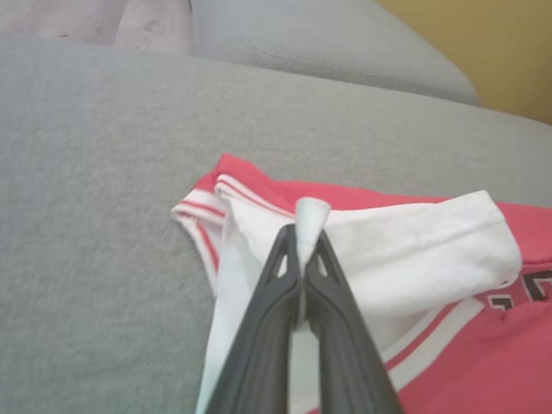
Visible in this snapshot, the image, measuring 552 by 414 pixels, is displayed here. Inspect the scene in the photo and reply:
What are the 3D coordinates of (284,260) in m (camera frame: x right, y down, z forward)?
(0.002, 0.015, 0.091)

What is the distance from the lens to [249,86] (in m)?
0.309

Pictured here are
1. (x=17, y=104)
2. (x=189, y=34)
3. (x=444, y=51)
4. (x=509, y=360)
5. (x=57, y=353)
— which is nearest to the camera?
(x=57, y=353)

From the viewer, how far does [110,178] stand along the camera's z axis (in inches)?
7.44

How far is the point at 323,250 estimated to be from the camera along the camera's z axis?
0.093 meters

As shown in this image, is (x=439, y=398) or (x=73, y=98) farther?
(x=73, y=98)

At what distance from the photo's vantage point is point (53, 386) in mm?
120

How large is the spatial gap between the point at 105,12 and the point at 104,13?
0.47 inches

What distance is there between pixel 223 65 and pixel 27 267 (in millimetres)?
262

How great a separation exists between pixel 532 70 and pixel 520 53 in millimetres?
48

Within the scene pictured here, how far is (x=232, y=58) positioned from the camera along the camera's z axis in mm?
573

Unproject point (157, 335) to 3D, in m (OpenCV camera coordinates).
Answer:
(-0.049, 0.054, 0.139)

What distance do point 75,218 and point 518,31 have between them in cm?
87.1

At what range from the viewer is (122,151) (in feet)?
0.678

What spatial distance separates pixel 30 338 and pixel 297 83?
30.3cm

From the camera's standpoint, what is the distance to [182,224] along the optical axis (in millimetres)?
177

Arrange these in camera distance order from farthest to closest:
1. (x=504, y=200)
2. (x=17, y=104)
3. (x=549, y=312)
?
(x=504, y=200) → (x=17, y=104) → (x=549, y=312)

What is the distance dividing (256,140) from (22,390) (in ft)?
0.618

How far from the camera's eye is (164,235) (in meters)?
0.171

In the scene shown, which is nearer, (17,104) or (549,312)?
(549,312)

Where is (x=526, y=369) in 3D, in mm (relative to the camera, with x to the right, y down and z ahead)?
(130, 85, 156)

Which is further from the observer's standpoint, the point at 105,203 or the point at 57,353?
the point at 105,203

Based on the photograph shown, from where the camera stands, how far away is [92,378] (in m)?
0.124
